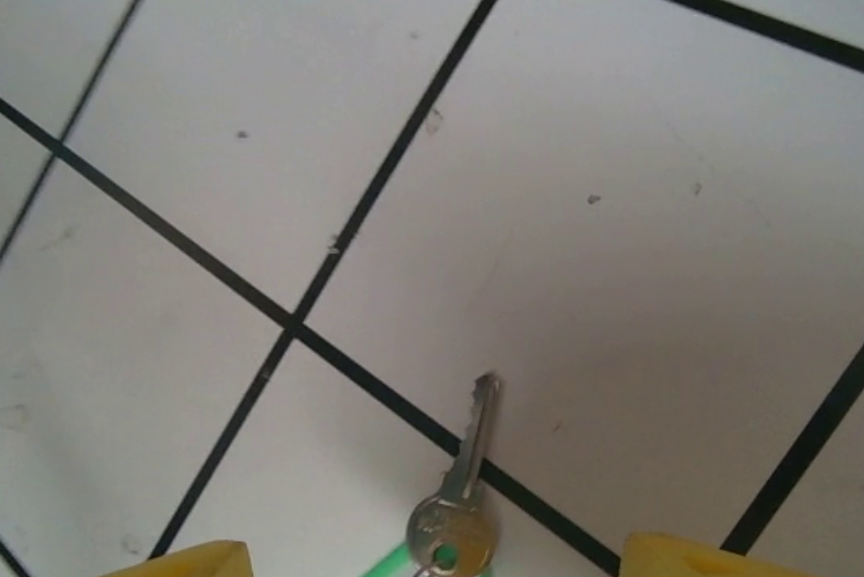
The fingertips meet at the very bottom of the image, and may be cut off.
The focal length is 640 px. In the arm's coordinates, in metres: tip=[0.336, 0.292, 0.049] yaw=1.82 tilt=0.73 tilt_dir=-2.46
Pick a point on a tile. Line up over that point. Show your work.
Tile: pixel (632, 264)
Going straight down, the gripper lands at: (495, 541)
Gap right in the image ≈ 0.030 m
Gap up in the image ≈ 0.052 m
Image right, in the arm's axes = (cos(yaw), sin(yaw)) = (cos(1.82), sin(1.82)) = (-0.247, 0.969)
Image up, in the arm's axes = (-sin(yaw), cos(yaw)) = (-0.969, -0.247)
Move = gap right * image right + gap up * image up = 0.030 * (-0.247, 0.969) + 0.052 * (-0.969, -0.247) = (-0.058, 0.016) m
New position = tip + move = (0.336, 0.292) + (-0.058, 0.016) = (0.278, 0.308) m
Length of the move = sqrt((-0.058)^2 + 0.016^2) = 0.060 m
Already lined up (within 0.02 m)? 0.060 >= 0.02, so no
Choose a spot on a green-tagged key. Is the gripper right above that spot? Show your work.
Green-tagged key: pixel (462, 493)
Going straight down, the gripper lands at: (495, 541)
Gap right in the image ≈ -0.007 m
Gap up in the image ≈ 0.010 m
Image right, in the arm's axes = (cos(yaw), sin(yaw)) = (cos(1.82), sin(1.82)) = (-0.247, 0.969)
Image up, in the arm's axes = (-sin(yaw), cos(yaw)) = (-0.969, -0.247)
Move = gap right * image right + gap up * image up = -0.007 * (-0.247, 0.969) + 0.010 * (-0.969, -0.247) = (-0.008, -0.009) m
New position = tip + move = (0.336, 0.292) + (-0.008, -0.009) = (0.328, 0.283) m
Length of the move = sqrt((-0.008)^2 + (-0.009)^2) = 0.012 m
Lined up (within 0.02 m)? 0.012 < 0.02, so yes
